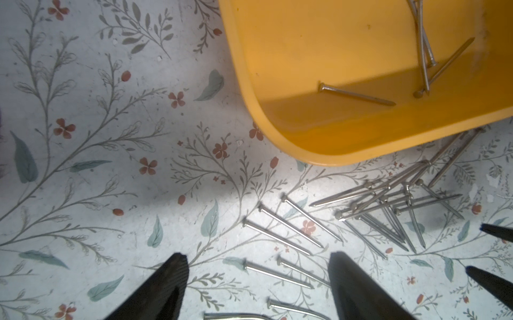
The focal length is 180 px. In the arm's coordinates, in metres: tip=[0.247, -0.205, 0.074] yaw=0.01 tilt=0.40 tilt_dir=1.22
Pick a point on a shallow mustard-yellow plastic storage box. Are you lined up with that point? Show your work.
Shallow mustard-yellow plastic storage box: pixel (346, 43)
Going straight down, the gripper lands at: (245, 214)
Gap right in the picture ≈ 0.084 m
Gap up in the picture ≈ 0.135 m
Picture right, in the arm's axes = (cos(yaw), sin(yaw)) = (cos(0.01), sin(0.01)) = (1.000, 0.010)
Picture up, in the arm's axes = (-sin(yaw), cos(yaw)) = (-0.010, 1.000)
Move = gap right × picture right + gap up × picture up = 0.084 × (1.000, 0.010) + 0.135 × (-0.010, 1.000) = (0.083, 0.136) m
Target = tip + move = (0.247, -0.205) + (0.083, 0.136) = (0.330, -0.069) m
Distance to move = √(0.083² + 0.136²) = 0.159 m
Lined up (within 0.02 m)? 0.159 ≥ 0.02, so no
